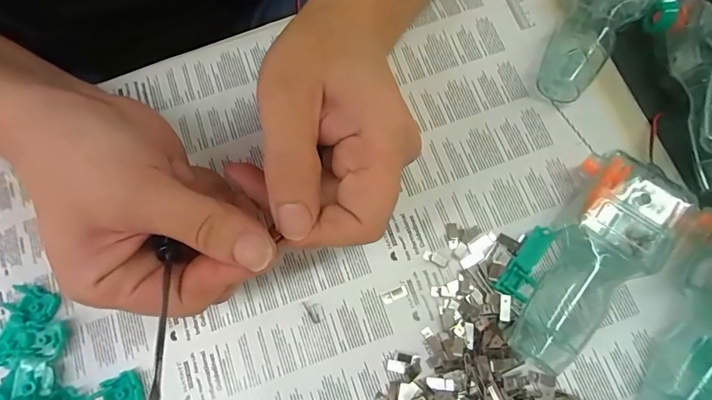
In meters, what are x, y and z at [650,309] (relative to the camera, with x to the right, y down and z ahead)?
(0.160, 0.059, 0.228)

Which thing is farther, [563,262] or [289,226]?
[563,262]

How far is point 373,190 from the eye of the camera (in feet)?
0.579

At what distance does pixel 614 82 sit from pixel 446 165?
0.395ft

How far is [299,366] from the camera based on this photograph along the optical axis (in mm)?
230

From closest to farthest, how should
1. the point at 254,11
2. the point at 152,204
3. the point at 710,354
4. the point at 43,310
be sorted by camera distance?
1. the point at 152,204
2. the point at 710,354
3. the point at 43,310
4. the point at 254,11

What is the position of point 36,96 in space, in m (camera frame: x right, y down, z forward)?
(-0.131, -0.042, 0.177)

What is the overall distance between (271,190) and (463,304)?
12.4cm

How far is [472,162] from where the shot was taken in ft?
0.840

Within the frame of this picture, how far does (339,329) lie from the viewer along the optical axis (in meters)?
0.234

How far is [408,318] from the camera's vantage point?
0.768ft

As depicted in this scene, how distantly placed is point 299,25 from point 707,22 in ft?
0.723

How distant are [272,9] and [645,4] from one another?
0.269 metres

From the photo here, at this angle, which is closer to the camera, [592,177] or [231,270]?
[231,270]

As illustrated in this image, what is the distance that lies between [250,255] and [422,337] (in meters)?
0.111

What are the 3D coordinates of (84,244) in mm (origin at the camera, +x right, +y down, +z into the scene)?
(-109, 18, 172)

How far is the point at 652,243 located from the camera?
8.33 inches

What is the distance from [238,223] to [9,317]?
0.168 meters

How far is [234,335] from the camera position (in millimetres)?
234

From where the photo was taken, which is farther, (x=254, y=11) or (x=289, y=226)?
(x=254, y=11)

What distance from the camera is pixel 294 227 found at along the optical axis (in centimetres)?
18.2

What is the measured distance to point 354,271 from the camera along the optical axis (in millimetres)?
242

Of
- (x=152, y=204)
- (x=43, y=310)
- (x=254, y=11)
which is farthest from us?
(x=254, y=11)
